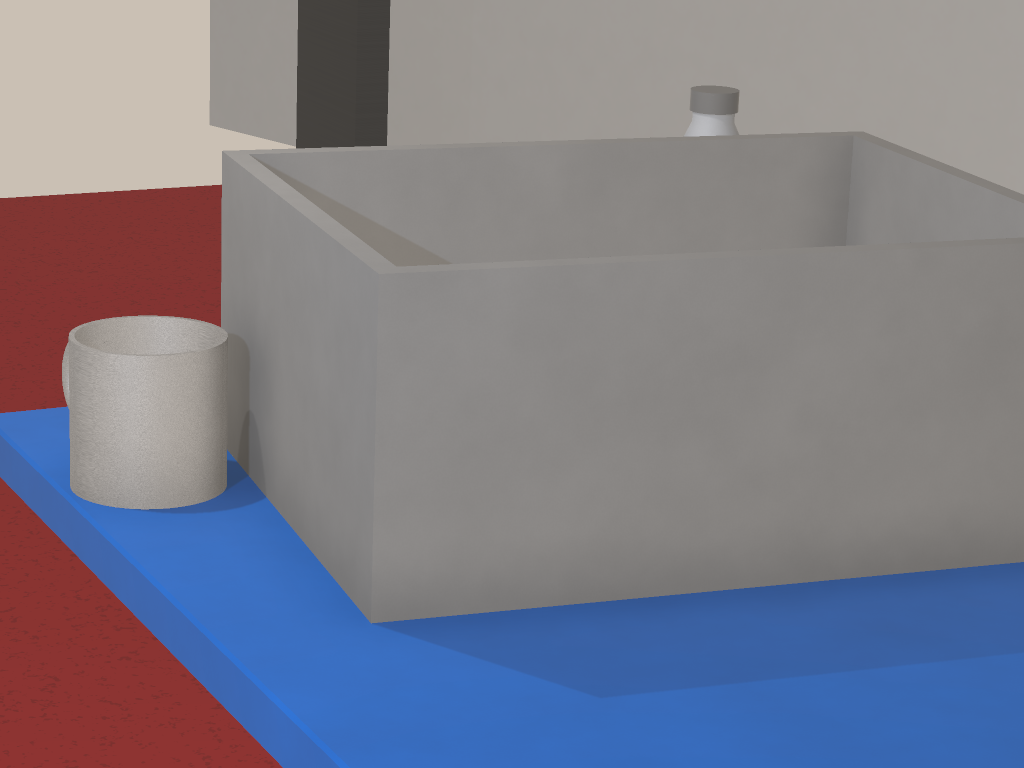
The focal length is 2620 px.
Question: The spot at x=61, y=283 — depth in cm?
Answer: 528

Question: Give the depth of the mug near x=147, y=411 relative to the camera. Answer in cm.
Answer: 138

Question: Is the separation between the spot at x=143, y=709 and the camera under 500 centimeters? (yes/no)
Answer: yes

